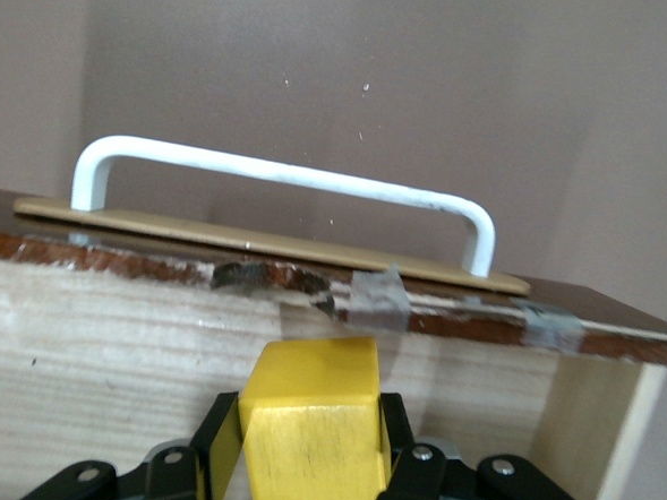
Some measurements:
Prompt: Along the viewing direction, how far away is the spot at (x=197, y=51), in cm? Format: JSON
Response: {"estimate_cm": 28.8}

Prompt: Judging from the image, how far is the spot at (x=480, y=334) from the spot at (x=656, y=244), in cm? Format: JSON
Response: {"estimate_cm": 28.4}

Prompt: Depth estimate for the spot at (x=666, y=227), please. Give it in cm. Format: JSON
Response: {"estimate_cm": 33.5}

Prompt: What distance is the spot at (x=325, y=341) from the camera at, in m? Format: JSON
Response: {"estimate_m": 0.193}

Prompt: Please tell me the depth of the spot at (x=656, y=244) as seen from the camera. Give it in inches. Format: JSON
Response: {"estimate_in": 13.3}

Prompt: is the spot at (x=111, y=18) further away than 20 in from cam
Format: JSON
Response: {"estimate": false}

